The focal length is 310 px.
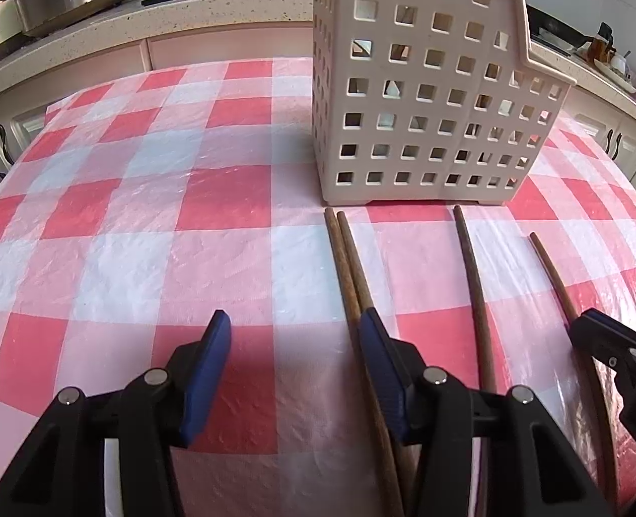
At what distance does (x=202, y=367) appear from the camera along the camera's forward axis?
0.080 metres

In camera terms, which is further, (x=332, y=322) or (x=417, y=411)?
(x=332, y=322)

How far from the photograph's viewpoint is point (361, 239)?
0.560ft

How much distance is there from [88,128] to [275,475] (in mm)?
345

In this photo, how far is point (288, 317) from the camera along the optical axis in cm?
14.1

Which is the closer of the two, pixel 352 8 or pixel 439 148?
pixel 352 8

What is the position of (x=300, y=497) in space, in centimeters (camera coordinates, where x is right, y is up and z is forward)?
(-0.5, -9.2, 9.4)

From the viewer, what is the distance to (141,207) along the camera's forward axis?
0.574 feet

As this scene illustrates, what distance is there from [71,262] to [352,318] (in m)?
0.166

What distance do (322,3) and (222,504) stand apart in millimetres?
227

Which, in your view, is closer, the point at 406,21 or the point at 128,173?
the point at 406,21

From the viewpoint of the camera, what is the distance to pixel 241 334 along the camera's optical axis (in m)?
0.134

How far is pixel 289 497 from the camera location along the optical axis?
0.307ft

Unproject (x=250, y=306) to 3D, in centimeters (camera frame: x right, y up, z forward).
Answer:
(-3.1, -2.2, 14.2)

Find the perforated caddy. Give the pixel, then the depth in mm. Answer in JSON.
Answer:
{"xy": [418, 86], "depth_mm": 122}

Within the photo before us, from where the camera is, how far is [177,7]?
0.827 ft

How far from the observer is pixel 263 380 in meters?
0.122

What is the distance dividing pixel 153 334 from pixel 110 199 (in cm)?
11.3
